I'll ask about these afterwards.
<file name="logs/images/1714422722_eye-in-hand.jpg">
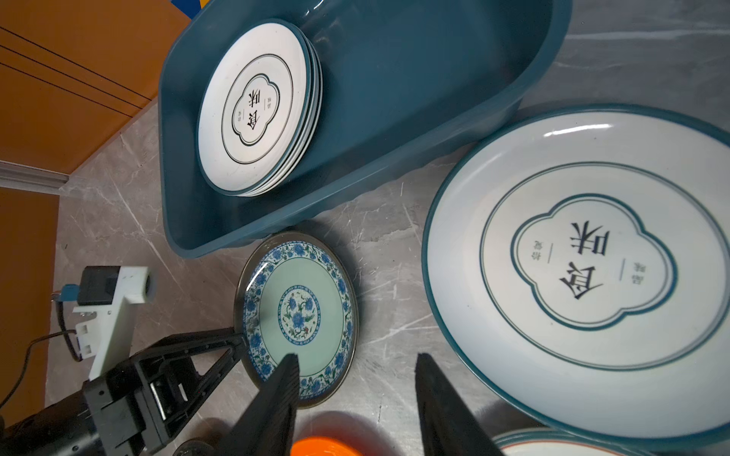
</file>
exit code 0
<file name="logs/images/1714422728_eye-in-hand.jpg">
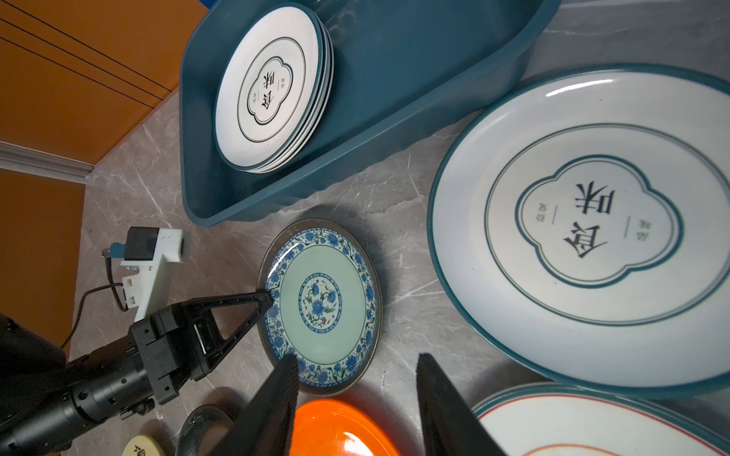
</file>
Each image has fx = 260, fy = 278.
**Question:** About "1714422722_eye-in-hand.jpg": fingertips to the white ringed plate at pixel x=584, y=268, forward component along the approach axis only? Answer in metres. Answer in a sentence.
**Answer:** The remaining forward travel before the fingers are even with the white ringed plate at pixel x=584, y=268 is 0.07 metres.

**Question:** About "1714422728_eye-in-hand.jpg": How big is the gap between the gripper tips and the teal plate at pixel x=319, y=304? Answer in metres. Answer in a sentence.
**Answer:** The teal plate at pixel x=319, y=304 lies roughly 0.17 metres from the fingertips.

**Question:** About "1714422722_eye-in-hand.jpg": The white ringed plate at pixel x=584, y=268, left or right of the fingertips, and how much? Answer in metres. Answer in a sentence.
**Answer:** The sideways correction needed to align the end effector with the white ringed plate at pixel x=584, y=268 is 0.14 metres to the right.

